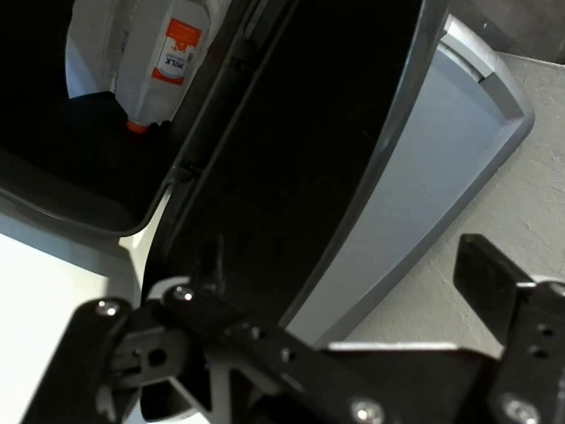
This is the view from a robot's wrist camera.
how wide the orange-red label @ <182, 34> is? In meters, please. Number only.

0.057

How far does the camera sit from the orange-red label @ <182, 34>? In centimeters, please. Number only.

72.4

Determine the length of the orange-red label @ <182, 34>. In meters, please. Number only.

0.100

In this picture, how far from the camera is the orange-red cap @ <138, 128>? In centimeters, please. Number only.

80.4

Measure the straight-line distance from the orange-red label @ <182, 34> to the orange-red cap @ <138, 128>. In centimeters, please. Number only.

19.0

